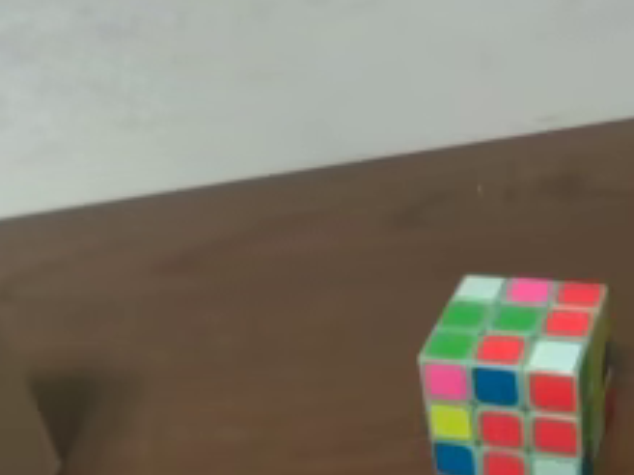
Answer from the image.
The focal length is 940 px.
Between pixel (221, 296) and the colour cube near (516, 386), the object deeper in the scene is pixel (221, 296).
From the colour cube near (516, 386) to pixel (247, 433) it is 13.1 centimeters.
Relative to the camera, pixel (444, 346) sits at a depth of 32.3 centimeters.
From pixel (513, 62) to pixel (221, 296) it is 24.1 centimeters.
